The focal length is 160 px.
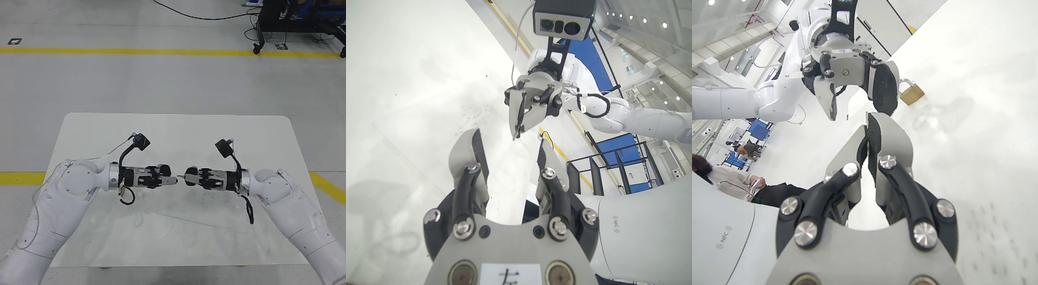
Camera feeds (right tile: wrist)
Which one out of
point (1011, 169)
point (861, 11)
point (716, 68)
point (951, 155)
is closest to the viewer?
point (1011, 169)

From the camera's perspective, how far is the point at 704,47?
409.8 centimetres

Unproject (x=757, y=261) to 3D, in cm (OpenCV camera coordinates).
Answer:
(-20.8, 23.5, 31.3)

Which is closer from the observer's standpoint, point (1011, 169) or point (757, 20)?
point (1011, 169)

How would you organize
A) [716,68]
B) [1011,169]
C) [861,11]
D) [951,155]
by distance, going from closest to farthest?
[1011,169]
[951,155]
[861,11]
[716,68]

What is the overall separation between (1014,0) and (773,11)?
7.637 metres

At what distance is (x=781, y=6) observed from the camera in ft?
16.714

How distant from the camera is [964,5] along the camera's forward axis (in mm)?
373

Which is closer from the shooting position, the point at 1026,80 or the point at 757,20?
the point at 1026,80

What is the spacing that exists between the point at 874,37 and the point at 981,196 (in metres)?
2.214

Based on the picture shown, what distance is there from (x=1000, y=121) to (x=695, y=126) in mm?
6841

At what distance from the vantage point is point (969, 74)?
275 mm

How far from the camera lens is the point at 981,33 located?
0.293 meters

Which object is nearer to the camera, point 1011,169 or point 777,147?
point 1011,169

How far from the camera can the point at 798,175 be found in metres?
2.827

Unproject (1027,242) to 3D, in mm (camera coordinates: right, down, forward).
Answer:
(146, 91, 142)

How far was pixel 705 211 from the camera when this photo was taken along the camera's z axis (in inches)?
11.37

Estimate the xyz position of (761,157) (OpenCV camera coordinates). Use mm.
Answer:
(-3454, 520, 5311)

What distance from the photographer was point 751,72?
549.4 centimetres

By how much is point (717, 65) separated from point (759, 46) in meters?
1.861

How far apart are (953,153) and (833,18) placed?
0.838 ft

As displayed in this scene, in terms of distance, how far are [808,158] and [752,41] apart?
5.339m

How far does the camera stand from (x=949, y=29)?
1.232 ft
